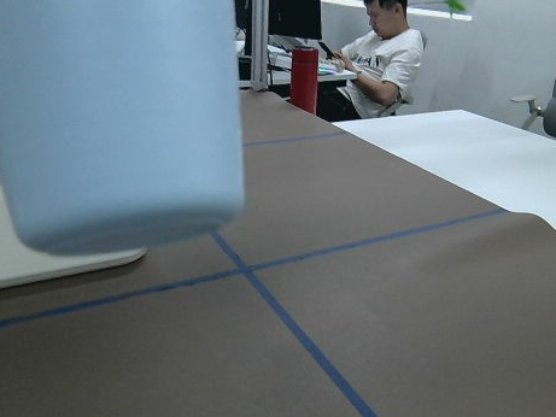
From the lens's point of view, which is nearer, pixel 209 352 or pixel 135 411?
pixel 135 411

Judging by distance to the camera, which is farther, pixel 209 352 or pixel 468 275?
pixel 468 275

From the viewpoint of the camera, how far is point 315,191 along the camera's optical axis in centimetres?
81.8

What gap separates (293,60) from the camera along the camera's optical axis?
1.29 meters

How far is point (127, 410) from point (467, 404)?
258 millimetres

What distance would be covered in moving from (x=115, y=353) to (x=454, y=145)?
44.04 inches

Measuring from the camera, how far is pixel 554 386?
454 mm

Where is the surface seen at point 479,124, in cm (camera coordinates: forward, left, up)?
(157.9, -57.5, 24.0)

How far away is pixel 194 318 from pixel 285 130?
64.0 centimetres

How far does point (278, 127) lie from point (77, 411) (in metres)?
0.79

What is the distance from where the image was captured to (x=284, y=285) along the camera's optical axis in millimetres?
581

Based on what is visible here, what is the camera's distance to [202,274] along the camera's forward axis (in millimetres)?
597

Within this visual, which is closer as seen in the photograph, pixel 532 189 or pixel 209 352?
pixel 209 352

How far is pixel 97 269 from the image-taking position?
1.947 ft

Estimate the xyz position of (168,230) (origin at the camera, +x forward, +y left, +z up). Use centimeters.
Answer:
(17.0, 3.3, -0.7)

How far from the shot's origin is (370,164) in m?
0.93

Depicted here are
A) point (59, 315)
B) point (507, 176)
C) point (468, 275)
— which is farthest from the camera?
point (507, 176)

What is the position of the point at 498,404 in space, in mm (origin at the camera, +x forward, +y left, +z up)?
(434, -171, -152)

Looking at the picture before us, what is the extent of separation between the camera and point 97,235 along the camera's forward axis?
0.514 feet

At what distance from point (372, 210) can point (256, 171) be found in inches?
8.41

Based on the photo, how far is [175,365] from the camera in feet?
1.52

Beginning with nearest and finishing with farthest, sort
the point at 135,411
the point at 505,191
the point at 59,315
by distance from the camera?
1. the point at 135,411
2. the point at 59,315
3. the point at 505,191

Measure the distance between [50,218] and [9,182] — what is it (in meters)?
0.02
